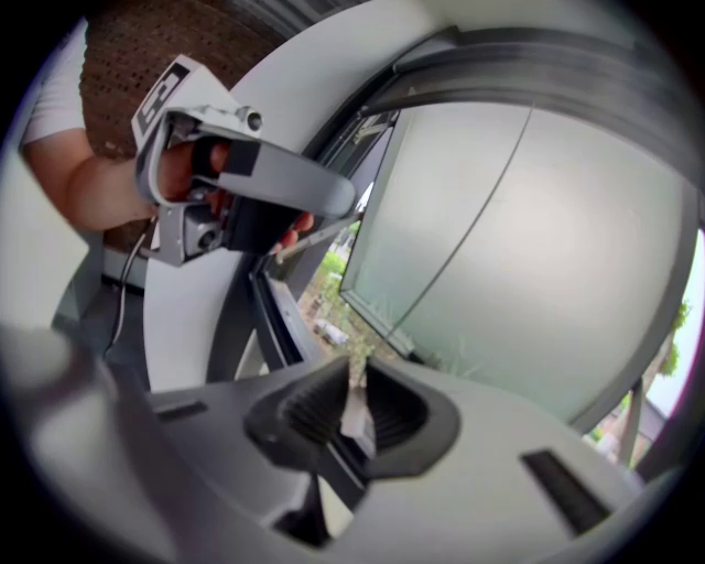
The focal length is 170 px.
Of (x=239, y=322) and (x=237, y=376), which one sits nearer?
(x=239, y=322)

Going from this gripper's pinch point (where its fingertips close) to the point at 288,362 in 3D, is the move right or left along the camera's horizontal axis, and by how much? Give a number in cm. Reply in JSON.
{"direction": "left", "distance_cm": 9.6}

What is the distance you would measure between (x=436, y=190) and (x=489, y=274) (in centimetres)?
25.0

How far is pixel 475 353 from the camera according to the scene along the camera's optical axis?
0.305 m

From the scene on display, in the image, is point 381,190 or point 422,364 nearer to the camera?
point 422,364

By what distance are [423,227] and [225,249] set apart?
54.1 cm

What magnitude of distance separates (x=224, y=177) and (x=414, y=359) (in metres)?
0.483

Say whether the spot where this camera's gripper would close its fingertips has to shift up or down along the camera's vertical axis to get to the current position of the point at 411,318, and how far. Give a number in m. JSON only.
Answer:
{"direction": "down", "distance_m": 0.063}

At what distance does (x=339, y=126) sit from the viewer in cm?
35.1

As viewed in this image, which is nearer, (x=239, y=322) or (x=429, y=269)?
(x=429, y=269)

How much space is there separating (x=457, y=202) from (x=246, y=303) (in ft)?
2.139

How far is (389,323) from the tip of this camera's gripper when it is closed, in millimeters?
407

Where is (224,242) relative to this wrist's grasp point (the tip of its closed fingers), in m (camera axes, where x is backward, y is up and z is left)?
(-0.029, 0.086, 0.122)

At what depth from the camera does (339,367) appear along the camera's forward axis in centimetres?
9.1

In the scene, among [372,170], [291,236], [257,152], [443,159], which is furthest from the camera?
[372,170]

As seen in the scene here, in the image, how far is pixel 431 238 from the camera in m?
0.398

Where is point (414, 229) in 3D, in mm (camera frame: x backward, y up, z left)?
(-434, 130, -164)

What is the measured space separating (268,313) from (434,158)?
567mm

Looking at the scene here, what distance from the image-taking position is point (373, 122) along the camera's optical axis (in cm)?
37.1

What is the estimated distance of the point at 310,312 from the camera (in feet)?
6.964

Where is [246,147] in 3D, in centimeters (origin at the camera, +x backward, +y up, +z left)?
(-6.1, 6.5, 5.5)

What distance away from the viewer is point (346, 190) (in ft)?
0.278

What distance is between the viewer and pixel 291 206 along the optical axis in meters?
0.083

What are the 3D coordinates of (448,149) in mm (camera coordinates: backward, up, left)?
(-341, 339, -249)

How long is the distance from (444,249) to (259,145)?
40.9cm

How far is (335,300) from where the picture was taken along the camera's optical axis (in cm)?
202.3

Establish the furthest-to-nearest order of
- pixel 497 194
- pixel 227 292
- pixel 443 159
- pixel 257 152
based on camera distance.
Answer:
pixel 227 292
pixel 443 159
pixel 497 194
pixel 257 152
